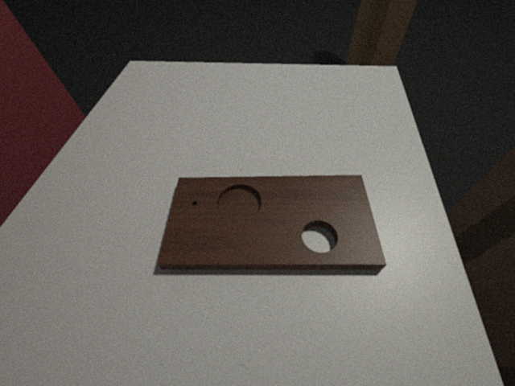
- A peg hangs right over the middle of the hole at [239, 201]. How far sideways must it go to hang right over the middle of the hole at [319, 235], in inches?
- 3.7 inches
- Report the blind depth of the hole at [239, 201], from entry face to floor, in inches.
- 0.3 inches
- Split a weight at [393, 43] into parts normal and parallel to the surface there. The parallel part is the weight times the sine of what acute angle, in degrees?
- 90°
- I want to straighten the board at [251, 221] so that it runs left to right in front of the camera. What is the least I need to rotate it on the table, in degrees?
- 1°
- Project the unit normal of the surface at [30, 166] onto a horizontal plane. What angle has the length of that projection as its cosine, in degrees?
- 0°
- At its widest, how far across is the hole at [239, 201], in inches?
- 2.0 inches
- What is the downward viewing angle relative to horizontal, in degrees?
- 54°
